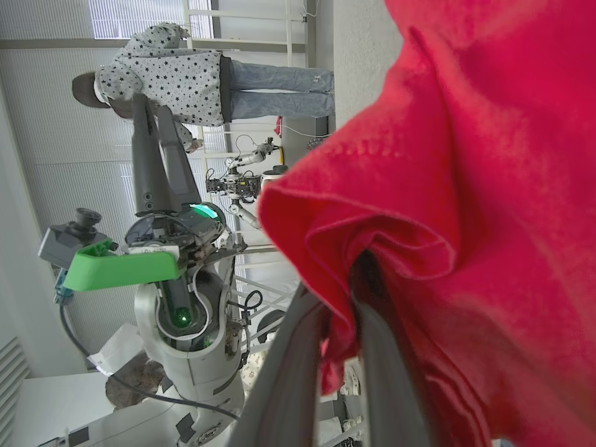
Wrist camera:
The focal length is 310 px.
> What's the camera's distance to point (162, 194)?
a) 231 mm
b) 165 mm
a
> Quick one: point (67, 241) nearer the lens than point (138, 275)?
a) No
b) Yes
a
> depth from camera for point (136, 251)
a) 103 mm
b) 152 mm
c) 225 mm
c
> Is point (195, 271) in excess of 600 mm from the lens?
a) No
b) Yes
a
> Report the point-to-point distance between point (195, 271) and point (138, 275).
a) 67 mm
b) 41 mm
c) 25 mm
b
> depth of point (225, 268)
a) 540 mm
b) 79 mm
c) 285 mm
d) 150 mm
c
